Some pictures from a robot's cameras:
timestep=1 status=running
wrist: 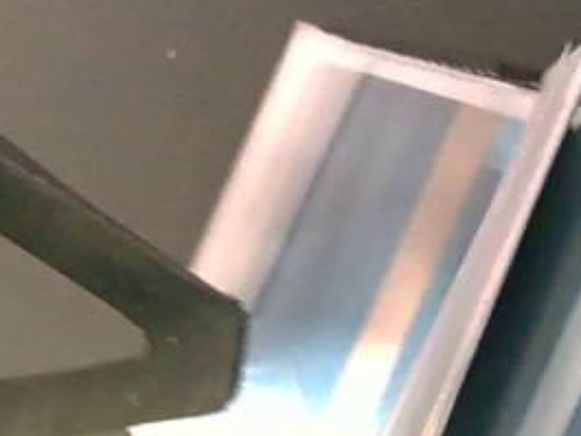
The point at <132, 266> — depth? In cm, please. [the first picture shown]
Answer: 12.7 centimetres
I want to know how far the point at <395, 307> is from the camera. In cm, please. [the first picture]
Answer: 15.8 centimetres
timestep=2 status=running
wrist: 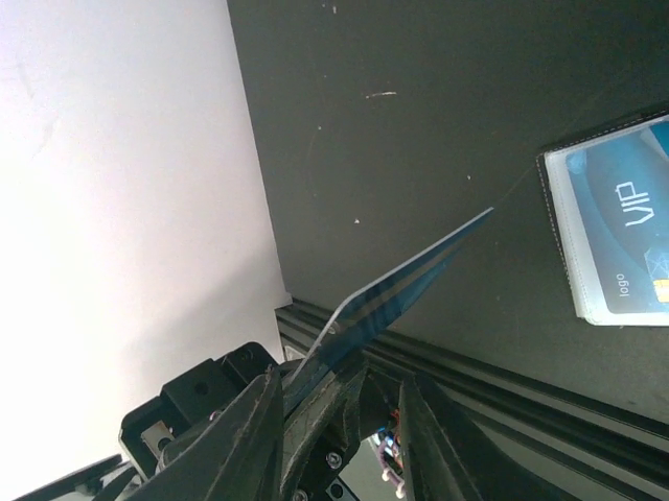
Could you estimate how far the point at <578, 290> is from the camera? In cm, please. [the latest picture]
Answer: 22.5 centimetres
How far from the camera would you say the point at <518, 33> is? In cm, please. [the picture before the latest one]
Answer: 16.3 centimetres
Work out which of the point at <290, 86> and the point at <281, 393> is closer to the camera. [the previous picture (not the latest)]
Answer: the point at <281, 393>
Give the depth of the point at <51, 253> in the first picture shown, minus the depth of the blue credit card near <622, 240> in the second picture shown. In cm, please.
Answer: -6.7 centimetres
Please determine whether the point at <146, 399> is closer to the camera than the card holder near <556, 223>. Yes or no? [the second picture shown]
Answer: no
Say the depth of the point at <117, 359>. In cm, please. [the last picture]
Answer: 60.5 centimetres
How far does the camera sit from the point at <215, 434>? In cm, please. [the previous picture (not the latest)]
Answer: 18.4 centimetres
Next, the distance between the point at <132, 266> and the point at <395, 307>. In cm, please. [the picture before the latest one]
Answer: 5.3 centimetres
